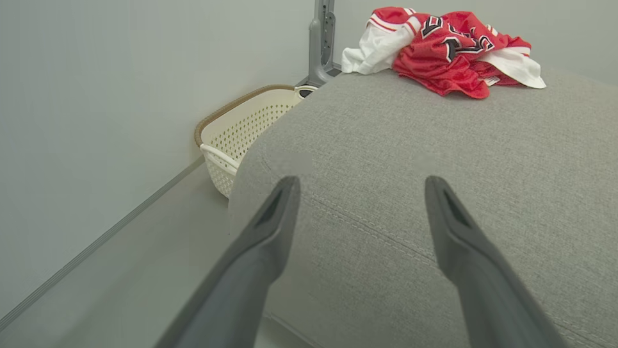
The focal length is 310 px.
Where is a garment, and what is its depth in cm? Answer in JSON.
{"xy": [448, 50], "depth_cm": 36.7}
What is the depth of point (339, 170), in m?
0.292
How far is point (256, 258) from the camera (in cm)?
7.4
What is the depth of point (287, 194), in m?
0.096
